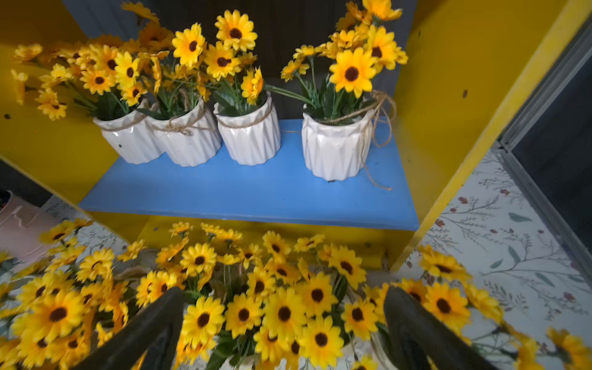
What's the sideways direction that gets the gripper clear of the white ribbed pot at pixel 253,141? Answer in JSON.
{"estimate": "right"}
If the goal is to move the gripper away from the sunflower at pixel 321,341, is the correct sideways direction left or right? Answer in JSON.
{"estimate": "left"}
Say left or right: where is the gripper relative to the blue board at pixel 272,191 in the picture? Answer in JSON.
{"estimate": "right"}
